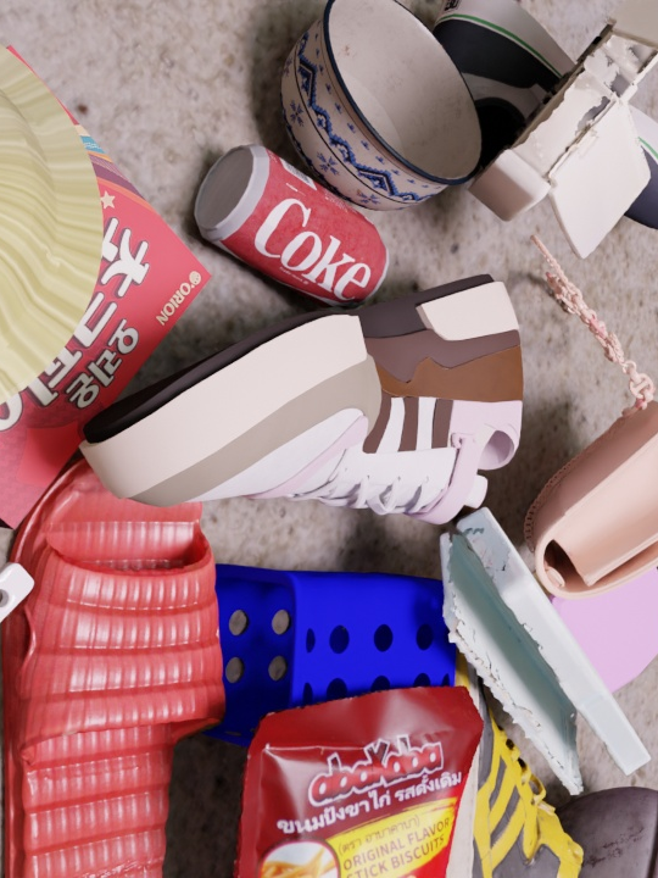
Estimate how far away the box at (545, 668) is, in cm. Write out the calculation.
Endpoints: (458, 522), (628, 775)
Real size ≈ 16.9 cm
Size in pixels = sqrt((628 - 458)^2 + (775 - 522)^2) = 305 px
Focal length ≈ 1120 px
Depth = focal length * real size / size in pixels = 1120 * 16.9 / 305 = 62.1 cm
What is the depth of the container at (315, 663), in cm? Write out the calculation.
Endpoints: (221, 655), (458, 655)
Real size ≈ 12.2 cm
Size in pixels = 458 - 221 = 237 px
Depth = focal length * real size / size in pixels = 1120 * 12.2 / 237 = 57.7 cm
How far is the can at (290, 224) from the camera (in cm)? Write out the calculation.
Endpoints: (205, 174), (378, 288)
Real size ≈ 10.7 cm
Size in pixels = sqrt((378 - 205)^2 + (288 - 174)^2) = 207 px
Depth = focal length * real size / size in pixels = 1120 * 10.7 / 207 = 57.9 cm
